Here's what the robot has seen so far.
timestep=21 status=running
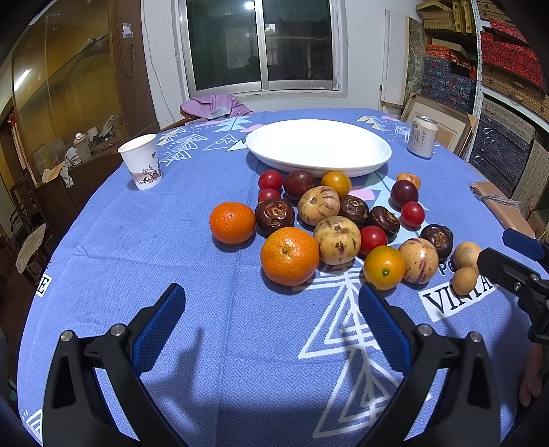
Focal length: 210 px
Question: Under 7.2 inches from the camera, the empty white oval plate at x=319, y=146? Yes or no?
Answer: no

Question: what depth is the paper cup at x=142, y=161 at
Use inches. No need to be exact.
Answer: 11

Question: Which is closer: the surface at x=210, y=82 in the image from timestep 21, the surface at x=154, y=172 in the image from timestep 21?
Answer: surface at x=154, y=172 in the image from timestep 21

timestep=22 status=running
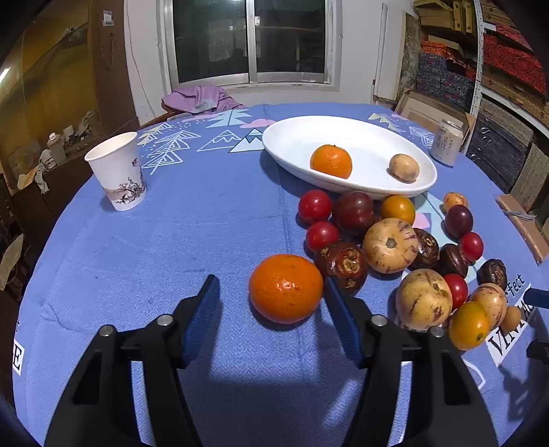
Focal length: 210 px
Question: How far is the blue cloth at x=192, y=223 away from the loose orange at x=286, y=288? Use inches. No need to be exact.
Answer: 5

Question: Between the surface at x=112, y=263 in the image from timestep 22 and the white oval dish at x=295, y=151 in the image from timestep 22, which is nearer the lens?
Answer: surface at x=112, y=263 in the image from timestep 22

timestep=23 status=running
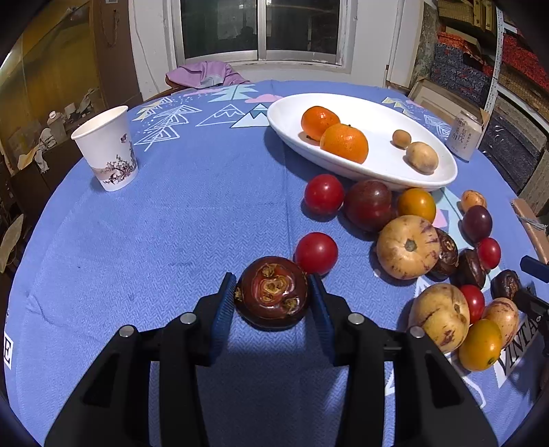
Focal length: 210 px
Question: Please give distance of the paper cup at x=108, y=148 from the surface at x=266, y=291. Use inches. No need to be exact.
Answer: 8

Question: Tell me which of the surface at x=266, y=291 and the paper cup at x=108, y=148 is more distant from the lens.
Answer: paper cup at x=108, y=148

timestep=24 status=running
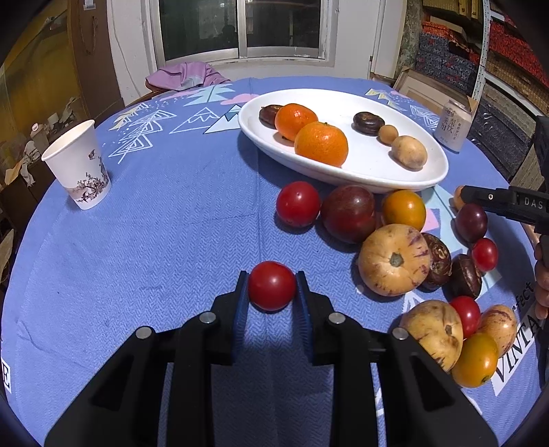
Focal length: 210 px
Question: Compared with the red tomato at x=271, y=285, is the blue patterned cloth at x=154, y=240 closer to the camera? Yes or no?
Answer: no

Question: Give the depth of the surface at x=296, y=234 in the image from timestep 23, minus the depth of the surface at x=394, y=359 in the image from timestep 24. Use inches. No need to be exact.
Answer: 4

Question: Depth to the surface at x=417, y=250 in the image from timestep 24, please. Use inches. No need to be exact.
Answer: 4

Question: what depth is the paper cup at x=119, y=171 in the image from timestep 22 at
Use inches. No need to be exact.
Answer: 7

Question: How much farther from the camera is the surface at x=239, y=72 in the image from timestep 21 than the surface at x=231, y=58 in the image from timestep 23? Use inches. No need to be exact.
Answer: 8

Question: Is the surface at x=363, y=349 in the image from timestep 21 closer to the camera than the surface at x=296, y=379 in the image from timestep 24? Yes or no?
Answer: no

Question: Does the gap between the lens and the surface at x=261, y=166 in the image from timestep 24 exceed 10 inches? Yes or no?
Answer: no

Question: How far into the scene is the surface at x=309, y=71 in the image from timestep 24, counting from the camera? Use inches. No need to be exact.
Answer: 43

